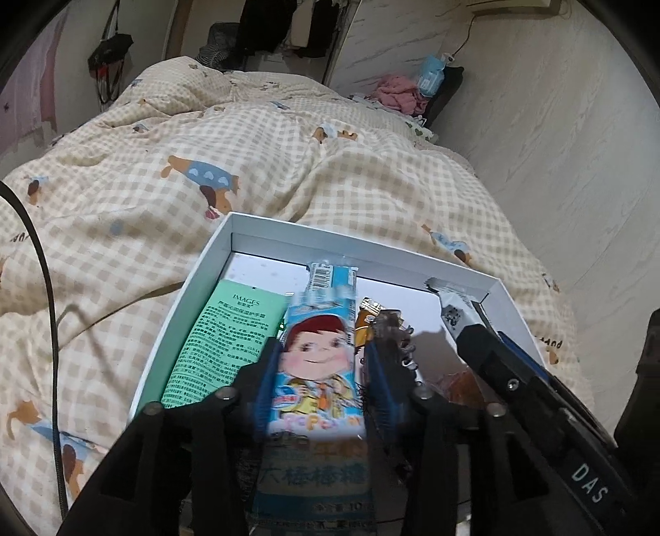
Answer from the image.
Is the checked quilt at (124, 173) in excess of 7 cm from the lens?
yes
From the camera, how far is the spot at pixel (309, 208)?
24.0 cm
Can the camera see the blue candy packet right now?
yes
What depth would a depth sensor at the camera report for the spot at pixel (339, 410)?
9.2 cm
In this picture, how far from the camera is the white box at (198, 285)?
13.5 cm
